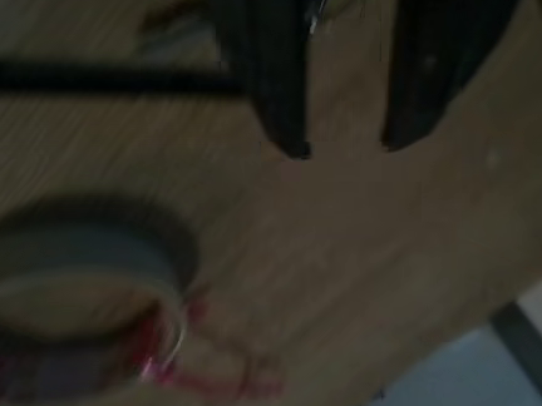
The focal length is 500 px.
| depth of the spot at pixel (404, 83) | 0.082 meters |
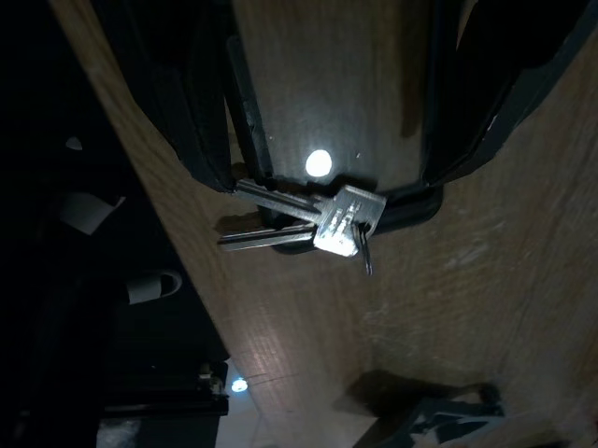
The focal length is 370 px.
| depth of the keys at (313, 224) | 0.137 meters |
